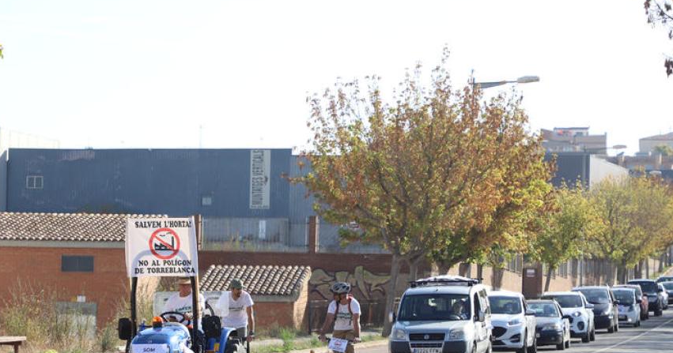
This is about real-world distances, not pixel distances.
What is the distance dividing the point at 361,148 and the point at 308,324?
6919 millimetres

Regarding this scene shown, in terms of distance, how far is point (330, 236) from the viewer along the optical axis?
6366 cm

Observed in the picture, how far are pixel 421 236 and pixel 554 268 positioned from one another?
96.5ft

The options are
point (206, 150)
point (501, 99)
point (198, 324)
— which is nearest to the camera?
point (198, 324)

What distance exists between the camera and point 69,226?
2028 inches

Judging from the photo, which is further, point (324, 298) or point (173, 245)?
point (324, 298)

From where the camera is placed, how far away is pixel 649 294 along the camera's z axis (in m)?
62.4

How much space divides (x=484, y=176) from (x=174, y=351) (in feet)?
88.0

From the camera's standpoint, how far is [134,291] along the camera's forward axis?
15.2 meters

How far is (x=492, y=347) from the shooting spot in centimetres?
2981

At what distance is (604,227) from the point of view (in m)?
75.1

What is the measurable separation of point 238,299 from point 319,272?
3079cm

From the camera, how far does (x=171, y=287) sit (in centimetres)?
4536

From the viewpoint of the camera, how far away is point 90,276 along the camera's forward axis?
4974 centimetres

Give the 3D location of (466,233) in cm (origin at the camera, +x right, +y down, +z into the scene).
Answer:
(485, 212, 4486)

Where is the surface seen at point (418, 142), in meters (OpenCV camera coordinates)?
(2.70, -1.11, 39.56)

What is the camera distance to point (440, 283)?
97.0ft

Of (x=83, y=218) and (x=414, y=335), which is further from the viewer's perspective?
(x=83, y=218)

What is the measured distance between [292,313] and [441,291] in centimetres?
1687

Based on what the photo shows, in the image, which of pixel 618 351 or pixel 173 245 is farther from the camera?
pixel 618 351

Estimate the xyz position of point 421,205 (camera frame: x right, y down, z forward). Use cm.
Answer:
(280, 96, 3958)

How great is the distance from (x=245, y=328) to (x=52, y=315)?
9.57 m

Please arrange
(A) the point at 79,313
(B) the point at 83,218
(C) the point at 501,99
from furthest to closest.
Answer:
(B) the point at 83,218 → (C) the point at 501,99 → (A) the point at 79,313
